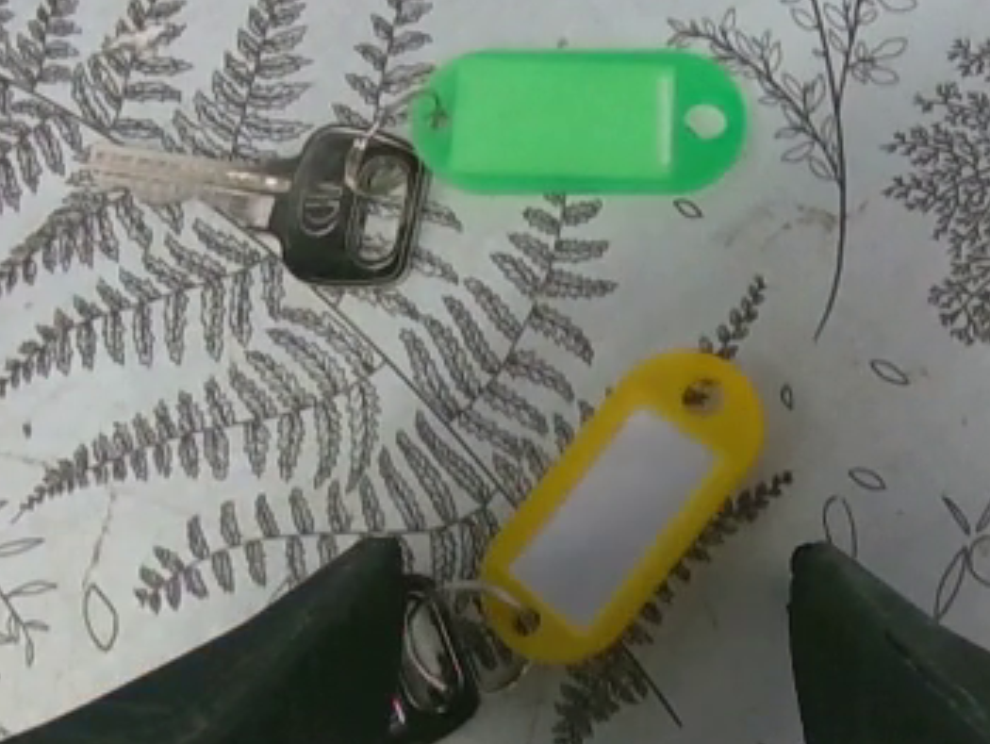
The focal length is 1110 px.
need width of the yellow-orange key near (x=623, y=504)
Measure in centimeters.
2.1 centimeters

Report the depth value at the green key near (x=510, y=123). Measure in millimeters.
161 millimeters

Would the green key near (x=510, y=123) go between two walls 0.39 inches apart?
no

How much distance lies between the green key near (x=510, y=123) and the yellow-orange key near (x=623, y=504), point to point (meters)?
0.058 meters

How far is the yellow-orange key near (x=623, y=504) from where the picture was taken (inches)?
5.8 inches

